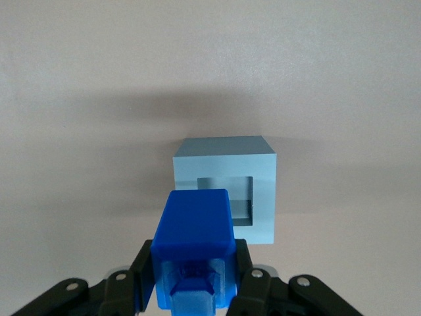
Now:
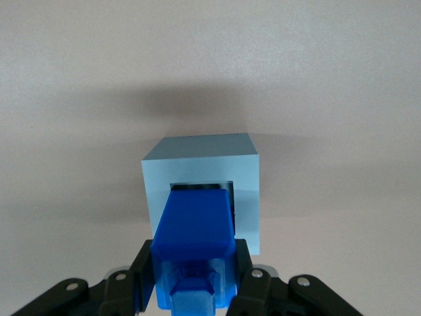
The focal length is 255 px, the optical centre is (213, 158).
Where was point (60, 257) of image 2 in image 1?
[82, 247]
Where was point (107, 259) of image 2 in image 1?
[126, 251]
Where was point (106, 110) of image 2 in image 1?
[134, 112]
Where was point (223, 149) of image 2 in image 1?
[243, 149]
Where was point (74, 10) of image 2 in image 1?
[110, 23]
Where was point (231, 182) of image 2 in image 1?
[251, 178]
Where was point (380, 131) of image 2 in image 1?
[380, 137]
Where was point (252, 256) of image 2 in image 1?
[262, 249]
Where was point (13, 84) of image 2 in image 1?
[50, 87]
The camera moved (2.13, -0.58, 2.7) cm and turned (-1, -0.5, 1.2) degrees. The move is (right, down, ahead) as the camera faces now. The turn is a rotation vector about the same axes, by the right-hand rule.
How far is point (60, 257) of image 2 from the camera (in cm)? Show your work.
In image 1: (82, 247)
Lens distortion: small
Corrected for the turn = (82, 247) rotated by (1, 0.5, -1.2) degrees = (87, 244)
Parallax in x = 87 - 60 = 27 px
Pixels from centre = 87 - 213 = -126 px
Depth = (focal length * move right - pixels from centre * move ahead) / parallax = (255 * 2.13 - (-126) * 2.7) / 27 = (543.15 - (-340.2)) / 27 = 883.35 / 27 = 32.7 cm
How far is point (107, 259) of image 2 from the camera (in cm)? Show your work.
In image 1: (126, 251)
Lens distortion: small
Corrected for the turn = (126, 251) rotated by (1, 0.5, -1.2) degrees = (131, 247)
Parallax in x = 131 - 107 = 24 px
Pixels from centre = 131 - 213 = -82 px
Depth = (focal length * move right - pixels from centre * move ahead) / parallax = (255 * 2.13 - (-82) * 2.7) / 24 = (543.15 - (-221.4)) / 24 = 764.55 / 24 = 31.9 cm
